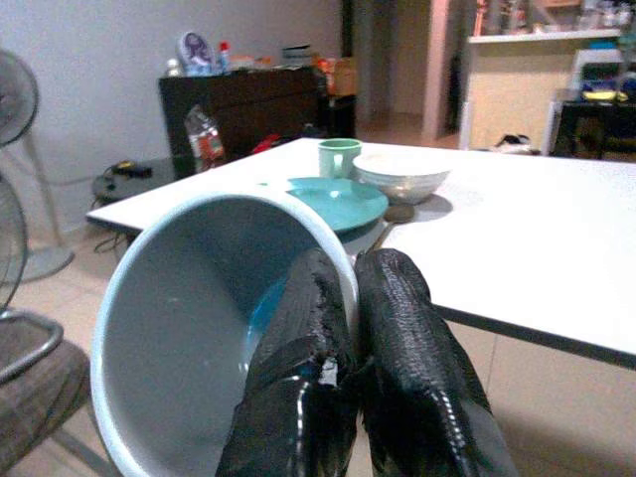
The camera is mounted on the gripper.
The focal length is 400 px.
The estimated depth of the surface at (278, 200) from the camera is 9.8 cm.
The camera is separated from the surface at (424, 342) by 6.1 cm.
The distance separating the surface at (424, 342) and the surface at (16, 349) is roughly 96.3 cm.
Measured from the camera, the farther of the surface at (589, 345) and the surface at (297, 295) is the surface at (589, 345).
From the camera's viewpoint, the closer of the surface at (243, 340) and the surface at (16, 349) is the surface at (243, 340).
